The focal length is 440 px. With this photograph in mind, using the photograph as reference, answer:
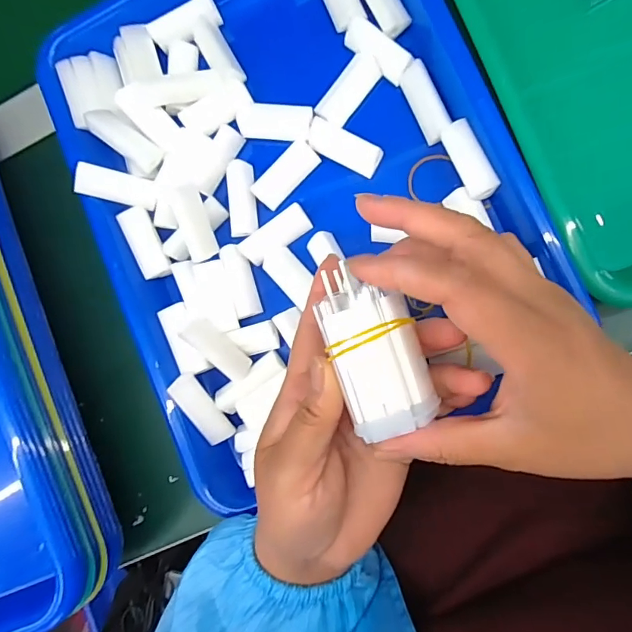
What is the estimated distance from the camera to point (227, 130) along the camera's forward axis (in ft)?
0.950

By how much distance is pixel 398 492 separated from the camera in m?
0.225

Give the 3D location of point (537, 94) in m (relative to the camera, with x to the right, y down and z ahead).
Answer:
(0.129, -0.127, 0.237)

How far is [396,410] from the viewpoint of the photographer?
0.173 metres

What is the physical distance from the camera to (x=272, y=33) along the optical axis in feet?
1.011

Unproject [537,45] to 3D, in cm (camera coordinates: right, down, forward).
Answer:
(13.0, -15.7, 23.9)

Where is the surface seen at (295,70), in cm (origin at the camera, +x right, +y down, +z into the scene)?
(-1.1, -17.6, 31.6)

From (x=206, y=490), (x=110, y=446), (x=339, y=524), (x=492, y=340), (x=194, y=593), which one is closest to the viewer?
(x=492, y=340)

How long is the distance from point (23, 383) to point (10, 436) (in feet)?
0.098

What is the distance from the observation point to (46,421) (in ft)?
0.904

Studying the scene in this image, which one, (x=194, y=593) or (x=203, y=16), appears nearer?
(x=194, y=593)

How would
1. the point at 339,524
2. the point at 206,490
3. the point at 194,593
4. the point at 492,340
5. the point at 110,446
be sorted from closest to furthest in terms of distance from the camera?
the point at 492,340, the point at 339,524, the point at 194,593, the point at 206,490, the point at 110,446

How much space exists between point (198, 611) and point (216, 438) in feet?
0.290

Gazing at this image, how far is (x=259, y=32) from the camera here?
30.9cm

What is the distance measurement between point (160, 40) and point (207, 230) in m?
0.131

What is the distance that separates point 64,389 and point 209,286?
0.362 feet

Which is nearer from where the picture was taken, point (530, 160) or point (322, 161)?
point (530, 160)

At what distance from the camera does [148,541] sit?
31.0cm

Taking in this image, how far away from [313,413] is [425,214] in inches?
3.83

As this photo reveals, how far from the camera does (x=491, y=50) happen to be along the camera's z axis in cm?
23.6

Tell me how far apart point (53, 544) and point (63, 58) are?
293 mm

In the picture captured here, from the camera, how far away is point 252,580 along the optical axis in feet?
0.757
